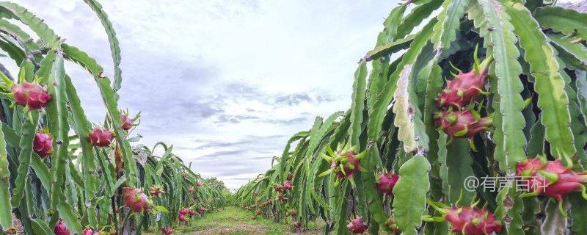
What's the range from the camera to the red dragon fruit at x=461, y=123?
approx. 111 centimetres
Tell me the distance between the spot at pixel x=467, y=55 and the red dragon fruit at x=461, y=123.
approx. 55 centimetres
Checking: how far is the spot at pixel x=496, y=21 from my camera right now?
approx. 125 centimetres
Is it the case that the spot at pixel x=547, y=15 lies farther from the camera than the spot at pixel x=582, y=136?
yes
What depth does the camera see the spot at pixel x=467, y=55 at?
approx. 159 centimetres
